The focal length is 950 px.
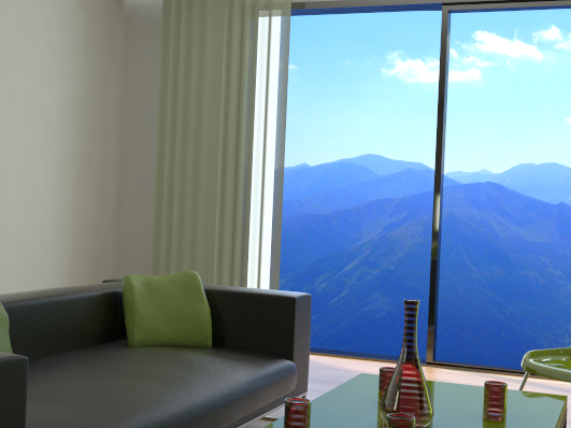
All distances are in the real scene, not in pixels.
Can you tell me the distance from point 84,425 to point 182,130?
4.38 m

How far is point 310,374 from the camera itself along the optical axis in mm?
5889

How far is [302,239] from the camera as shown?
1262 centimetres

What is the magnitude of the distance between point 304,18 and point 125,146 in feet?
19.3

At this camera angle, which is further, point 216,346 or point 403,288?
point 403,288

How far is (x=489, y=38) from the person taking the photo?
12443mm

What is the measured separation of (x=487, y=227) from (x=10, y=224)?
25.6 feet

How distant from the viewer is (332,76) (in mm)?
12653

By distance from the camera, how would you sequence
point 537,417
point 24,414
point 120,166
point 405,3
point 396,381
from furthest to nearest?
point 120,166
point 405,3
point 537,417
point 396,381
point 24,414

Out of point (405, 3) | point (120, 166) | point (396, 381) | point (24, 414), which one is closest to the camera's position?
point (24, 414)

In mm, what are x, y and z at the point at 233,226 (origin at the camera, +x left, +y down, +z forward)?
(372, 89, 6833)

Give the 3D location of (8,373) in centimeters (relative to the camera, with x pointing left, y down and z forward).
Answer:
(67, 39, 228)

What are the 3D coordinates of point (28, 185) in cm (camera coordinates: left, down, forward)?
(168, -19, 614)

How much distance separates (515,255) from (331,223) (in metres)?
2.37

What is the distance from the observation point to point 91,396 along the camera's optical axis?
311 cm

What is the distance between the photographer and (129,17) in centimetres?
724

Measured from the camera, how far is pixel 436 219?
6.48m

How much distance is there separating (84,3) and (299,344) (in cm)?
344

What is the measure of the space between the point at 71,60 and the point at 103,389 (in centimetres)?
383

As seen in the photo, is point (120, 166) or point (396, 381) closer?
point (396, 381)

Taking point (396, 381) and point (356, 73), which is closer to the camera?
point (396, 381)

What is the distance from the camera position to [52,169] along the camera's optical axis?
6.39m

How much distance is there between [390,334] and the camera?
12670mm
